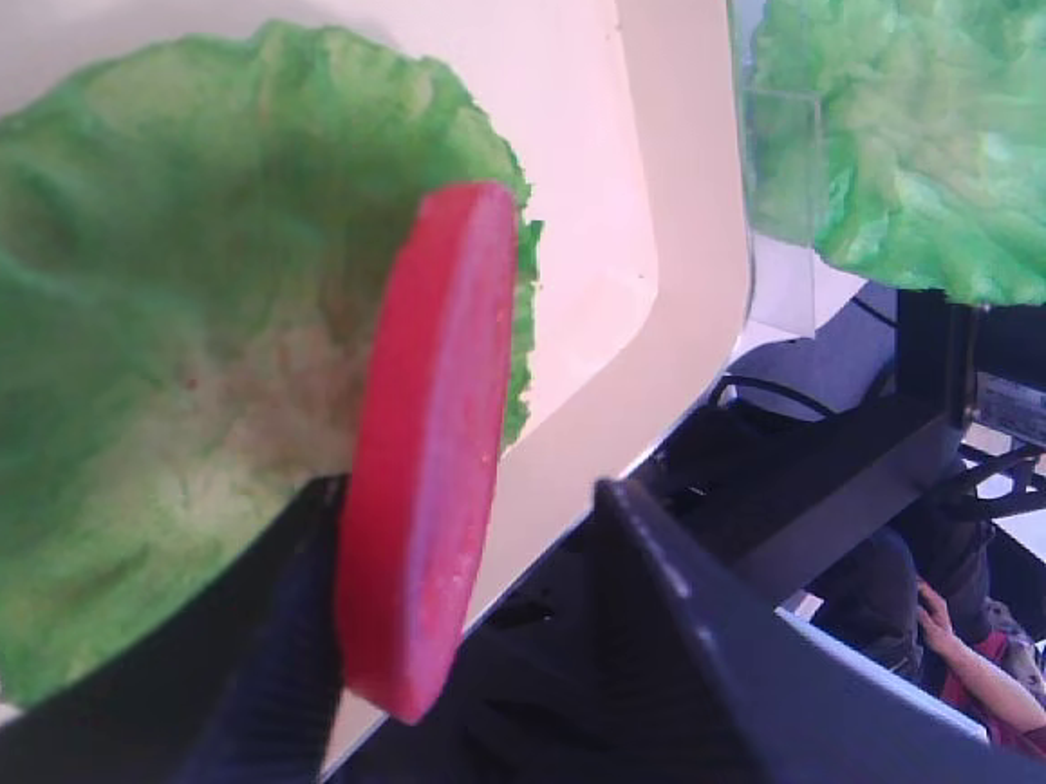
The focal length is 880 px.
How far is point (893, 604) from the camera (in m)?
1.359
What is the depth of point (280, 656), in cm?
8.1
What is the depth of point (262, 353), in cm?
14.5
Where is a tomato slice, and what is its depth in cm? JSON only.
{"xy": [418, 504], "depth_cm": 9.6}
